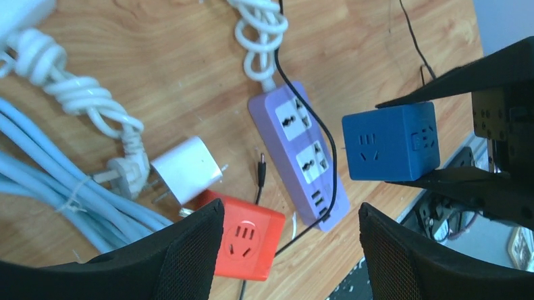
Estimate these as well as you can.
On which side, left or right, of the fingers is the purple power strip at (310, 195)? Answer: Right.
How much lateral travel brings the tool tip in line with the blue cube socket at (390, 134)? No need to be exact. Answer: Right by 8 cm.
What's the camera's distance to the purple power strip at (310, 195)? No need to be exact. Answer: 30 cm.
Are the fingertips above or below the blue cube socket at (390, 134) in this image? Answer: Below.
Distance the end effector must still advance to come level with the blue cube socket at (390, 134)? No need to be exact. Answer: 8 cm.
